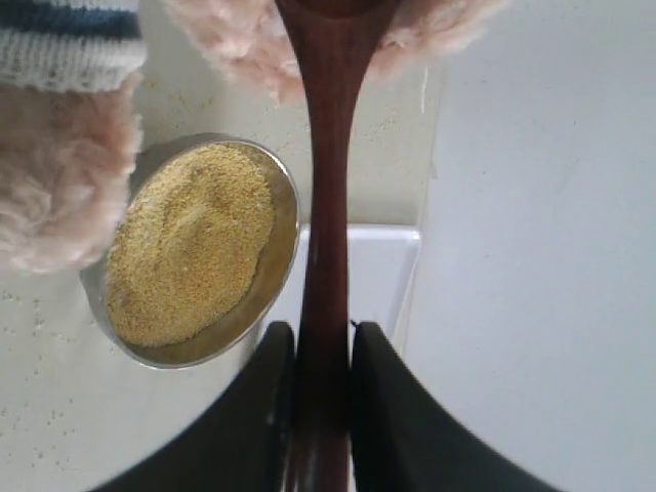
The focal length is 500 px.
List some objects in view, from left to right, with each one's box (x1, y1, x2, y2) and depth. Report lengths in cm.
- metal bowl: [81, 134, 299, 369]; 34.3 cm
- yellow grain: [107, 144, 275, 346]; 31.5 cm

